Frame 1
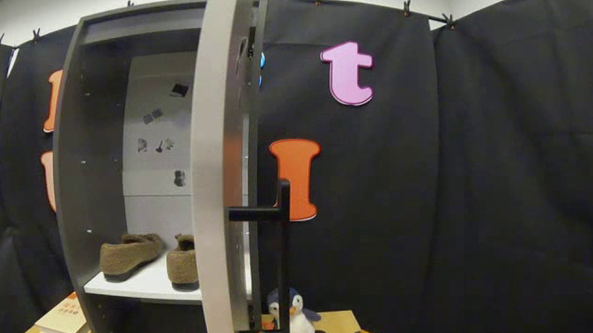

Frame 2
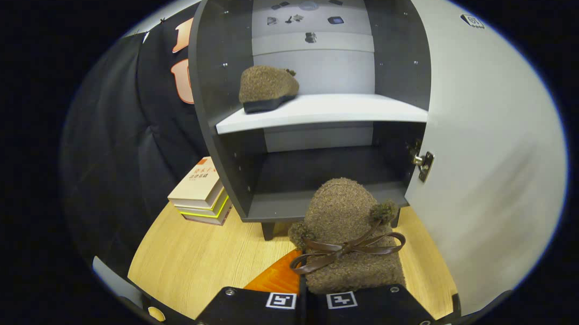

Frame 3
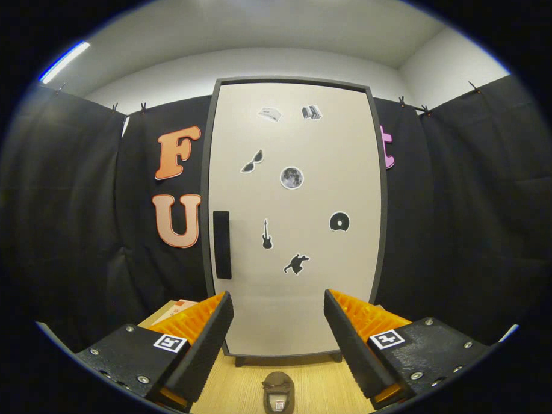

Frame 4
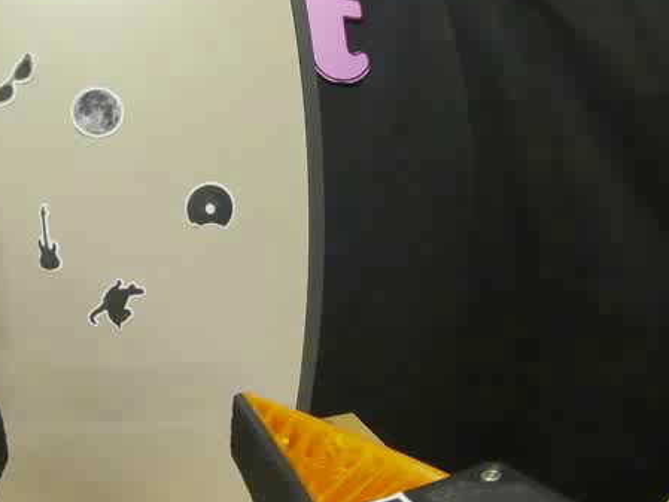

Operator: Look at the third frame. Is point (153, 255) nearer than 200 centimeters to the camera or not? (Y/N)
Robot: Y
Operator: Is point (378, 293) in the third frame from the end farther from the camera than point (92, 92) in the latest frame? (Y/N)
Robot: N
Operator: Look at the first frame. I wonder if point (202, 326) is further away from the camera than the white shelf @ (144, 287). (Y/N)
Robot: Y
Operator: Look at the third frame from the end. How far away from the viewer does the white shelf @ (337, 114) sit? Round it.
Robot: 22 centimeters
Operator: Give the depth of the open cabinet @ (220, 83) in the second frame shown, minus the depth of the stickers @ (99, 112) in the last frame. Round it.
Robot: -11 centimeters
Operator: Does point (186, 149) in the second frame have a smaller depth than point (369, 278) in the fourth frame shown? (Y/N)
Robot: Y
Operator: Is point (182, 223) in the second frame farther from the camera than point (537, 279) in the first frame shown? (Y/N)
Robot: N
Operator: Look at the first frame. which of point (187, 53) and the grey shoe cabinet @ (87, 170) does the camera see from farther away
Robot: point (187, 53)
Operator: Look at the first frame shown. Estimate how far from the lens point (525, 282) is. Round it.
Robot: 63 centimeters
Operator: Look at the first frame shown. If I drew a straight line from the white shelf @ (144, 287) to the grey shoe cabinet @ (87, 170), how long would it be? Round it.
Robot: 30 centimeters
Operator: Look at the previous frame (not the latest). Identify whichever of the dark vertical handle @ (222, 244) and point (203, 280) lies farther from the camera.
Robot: point (203, 280)
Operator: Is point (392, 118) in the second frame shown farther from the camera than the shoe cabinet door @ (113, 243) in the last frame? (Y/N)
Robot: N
